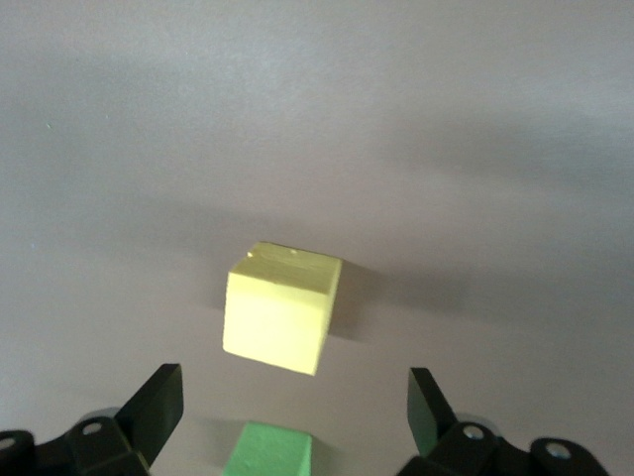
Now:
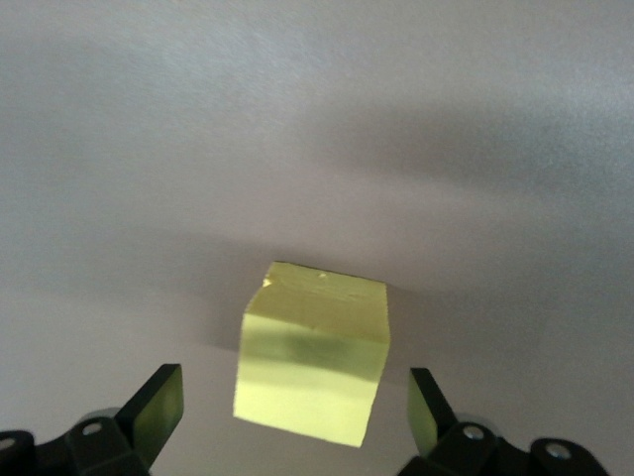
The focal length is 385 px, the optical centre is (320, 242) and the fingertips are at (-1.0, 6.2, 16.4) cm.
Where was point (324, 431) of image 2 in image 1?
[287, 362]
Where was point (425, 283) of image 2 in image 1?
[372, 259]
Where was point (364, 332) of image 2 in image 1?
[314, 287]
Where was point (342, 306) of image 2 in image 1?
[302, 272]
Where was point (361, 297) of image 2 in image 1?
[319, 267]
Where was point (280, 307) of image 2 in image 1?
[256, 270]
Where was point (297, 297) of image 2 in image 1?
[270, 265]
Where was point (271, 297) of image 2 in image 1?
[251, 264]
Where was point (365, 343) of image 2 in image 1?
[314, 294]
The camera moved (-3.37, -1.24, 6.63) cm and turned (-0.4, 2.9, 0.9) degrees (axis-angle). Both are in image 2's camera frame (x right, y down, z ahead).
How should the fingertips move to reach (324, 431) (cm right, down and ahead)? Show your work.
Same point in image 1: (287, 362)
Lens distortion: small
Without the rotation = (287, 362) rotated by (0.4, -2.9, -0.9) degrees = (269, 360)
Parallax in y = 360 - 431 = -71 px
Pixels from centre = 360 - 242 = 118 px
Depth = (focal length · move down - pixels from centre · move ahead) / parallax = (385 · (-1.24) - 118 · 6.63) / (-71) = (-477.4 - 782.34) / (-71) = -1259.74 / (-71) = 17.7 cm
Right of the camera = (x - centre x) · depth / focal length = (324 - 320) · 17.7 / 385 = 0.2 cm
Down from the camera = (y - centre y) · depth / focal length = (431 - 242) · 17.7 / 385 = 8.7 cm
From the fingertips = (right, down, depth) - fingertips = (0.2, 8.7, 17.7) - (-1.0, 6.2, 16.4) = (1.2, 2.5, 1.3) cm
Between the fingers? no
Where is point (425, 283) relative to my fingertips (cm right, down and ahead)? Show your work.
Same point in image 1: (372, 259)
Lens distortion: small
Without the rotation = (372, 259) rotated by (0.4, -2.9, -0.9) degrees = (353, 256)
Parallax in x = 353 - 425 = -72 px
Pixels from centre = 353 - 320 = 33 px
Depth = (focal length · move right - pixels from centre · move ahead) / parallax = (385 · (-3.37) - 33 · 6.63) / (-72) = (-1297.45 - 218.79) / (-72) = -1516.24 / (-72) = 21.1 cm
Right of the camera = (x - centre x) · depth / focal length = (425 - 320) · 21.1 / 385 = 5.8 cm
Down from the camera = (y - centre y) · depth / focal length = (283 - 242) · 21.1 / 385 = 2.2 cm
From the fingertips = (right, down, depth) - fingertips = (5.8, 2.2, 21.1) - (-1.0, 6.2, 16.4) = (6.8, -4.0, 4.7) cm
Between the fingers? no
